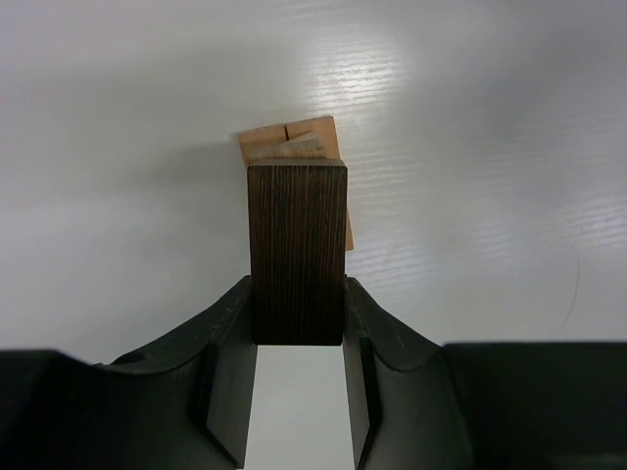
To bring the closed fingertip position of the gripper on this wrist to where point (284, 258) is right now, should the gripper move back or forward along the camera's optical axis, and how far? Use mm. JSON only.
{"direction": "back", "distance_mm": 31}

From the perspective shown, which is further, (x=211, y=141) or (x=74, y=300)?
(x=74, y=300)

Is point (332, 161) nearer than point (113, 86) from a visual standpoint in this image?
Yes

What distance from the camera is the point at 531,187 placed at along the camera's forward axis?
229 mm

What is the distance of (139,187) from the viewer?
21.2 cm

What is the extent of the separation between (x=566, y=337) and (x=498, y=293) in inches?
2.71

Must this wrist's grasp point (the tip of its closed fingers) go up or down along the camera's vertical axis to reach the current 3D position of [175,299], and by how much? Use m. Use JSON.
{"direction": "down", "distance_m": 0.021}

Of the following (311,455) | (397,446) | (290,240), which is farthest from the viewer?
(311,455)

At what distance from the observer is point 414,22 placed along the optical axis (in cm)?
19.4

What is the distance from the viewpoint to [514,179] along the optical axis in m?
0.226

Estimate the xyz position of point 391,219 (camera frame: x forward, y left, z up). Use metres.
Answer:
(0.229, -0.044, 0.009)

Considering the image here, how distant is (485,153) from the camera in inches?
8.65

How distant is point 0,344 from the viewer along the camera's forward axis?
238mm

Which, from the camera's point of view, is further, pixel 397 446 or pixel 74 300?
pixel 74 300

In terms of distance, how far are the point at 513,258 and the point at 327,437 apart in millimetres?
184

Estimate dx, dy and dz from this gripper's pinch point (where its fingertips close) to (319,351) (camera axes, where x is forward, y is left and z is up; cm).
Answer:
(10.8, -0.9, -5.9)

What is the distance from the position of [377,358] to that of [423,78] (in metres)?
0.178

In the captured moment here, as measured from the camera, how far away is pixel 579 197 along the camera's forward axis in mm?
233

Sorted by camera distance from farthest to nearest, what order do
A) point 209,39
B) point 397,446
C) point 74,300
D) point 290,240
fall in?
point 74,300, point 209,39, point 290,240, point 397,446

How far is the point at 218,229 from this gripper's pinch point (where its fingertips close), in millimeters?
92

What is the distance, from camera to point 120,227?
219mm

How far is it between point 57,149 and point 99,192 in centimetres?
2.9

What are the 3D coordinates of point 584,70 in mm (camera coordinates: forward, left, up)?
(208, -146, 90)

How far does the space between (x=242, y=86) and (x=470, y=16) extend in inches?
4.83

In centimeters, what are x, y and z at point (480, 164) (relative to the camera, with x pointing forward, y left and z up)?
(22.2, -9.5, 4.1)

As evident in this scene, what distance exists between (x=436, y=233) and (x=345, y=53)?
0.116m

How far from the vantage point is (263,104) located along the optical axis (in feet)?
0.662
